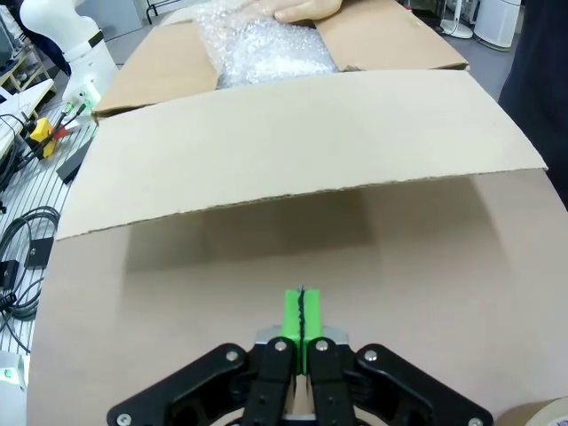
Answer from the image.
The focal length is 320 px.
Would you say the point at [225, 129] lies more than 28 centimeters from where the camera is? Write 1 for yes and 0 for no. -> 0
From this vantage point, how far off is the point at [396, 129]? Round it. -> around 19 centimeters
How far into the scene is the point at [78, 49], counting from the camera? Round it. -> around 58 centimeters
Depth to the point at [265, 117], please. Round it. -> around 21 centimeters
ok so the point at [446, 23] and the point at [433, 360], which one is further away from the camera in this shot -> the point at [446, 23]
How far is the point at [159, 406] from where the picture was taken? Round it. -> around 8 centimeters
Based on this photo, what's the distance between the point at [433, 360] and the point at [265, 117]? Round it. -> around 20 centimeters
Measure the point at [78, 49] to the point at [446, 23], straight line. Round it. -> around 286 centimeters
